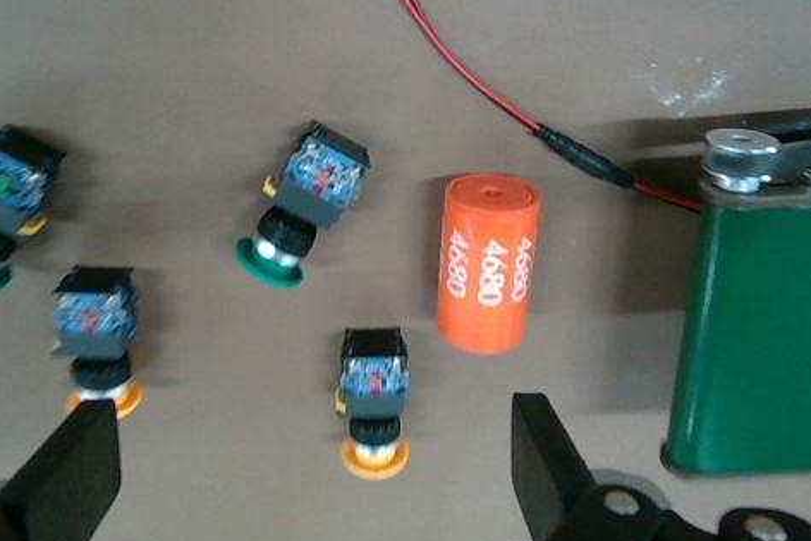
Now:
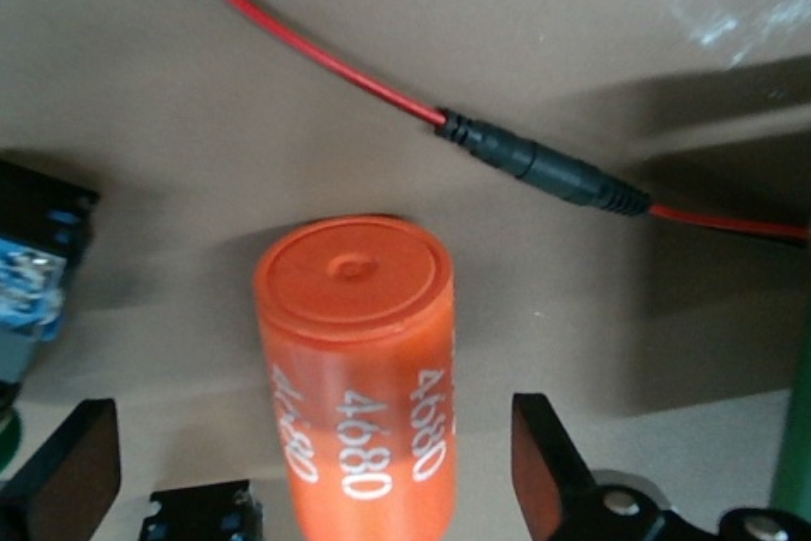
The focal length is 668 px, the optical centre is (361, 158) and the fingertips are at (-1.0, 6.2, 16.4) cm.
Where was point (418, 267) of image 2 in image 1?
[523, 193]
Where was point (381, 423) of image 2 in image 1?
[503, 260]
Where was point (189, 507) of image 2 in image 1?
[370, 335]
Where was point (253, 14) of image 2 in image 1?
[459, 70]
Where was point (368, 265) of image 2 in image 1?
[498, 192]
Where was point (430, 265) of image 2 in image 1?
[528, 194]
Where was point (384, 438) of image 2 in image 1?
[503, 269]
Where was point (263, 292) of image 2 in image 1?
[449, 196]
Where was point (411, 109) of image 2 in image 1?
[524, 121]
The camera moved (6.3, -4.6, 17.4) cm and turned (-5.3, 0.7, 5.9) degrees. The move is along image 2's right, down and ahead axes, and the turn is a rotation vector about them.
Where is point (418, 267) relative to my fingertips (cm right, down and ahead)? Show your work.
Same point in image 1: (523, 193)
Lens distortion: small
Without the rotation = (523, 193) rotated by (5.3, -0.7, -5.9) degrees = (514, 115)
Shift in y = 115 − 267 = -152 px
Pixels from centre = 115 − 158 = -43 px
Depth = (focal length × move down − pixels from centre × move ahead) / shift = (668 × (-4.6) − (-43) × 17.4) / (-152) = (-3072.8 − (-748.2)) / (-152) = -2324.6 / (-152) = 15.3 cm
Right of the camera = (x − centre x) × depth / focal length = (418 − 361) × 15.3 / 668 = 1.3 cm
Down from the camera = (y − centre y) × depth / focal length = (267 − 158) × 15.3 / 668 = 2.5 cm
From the fingertips = (right, down, depth) − fingertips = (1.3, 2.5, 15.3) − (-1.0, 6.2, 16.4) = (2.3, -3.7, -1.1) cm
Between the fingers? no
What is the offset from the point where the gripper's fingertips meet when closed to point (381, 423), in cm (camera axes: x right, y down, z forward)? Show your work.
Same point in image 1: (503, 260)
Lens distortion: small
Without the rotation = (503, 260) rotated by (5.3, -0.7, -5.9) degrees = (500, 183)
Shift in y = 183 − 423 = -240 px
Pixels from centre = 183 − 158 = 25 px
Depth = (focal length × move down − pixels from centre × move ahead) / shift = (668 × (-4.6) − 25 × 17.4) / (-240) = (-3072.8 − 435) / (-240) = -3507.8 / (-240) = 14.6 cm
Right of the camera = (x − centre x) × depth / focal length = (381 − 361) × 14.6 / 668 = 0.4 cm
Down from the camera = (y − centre y) × depth / focal length = (423 − 158) × 14.6 / 668 = 5.8 cm
From the fingertips = (right, down, depth) − fingertips = (0.4, 5.8, 14.6) − (-1.0, 6.2, 16.4) = (1.4, -0.4, -1.8) cm
Between the fingers? yes
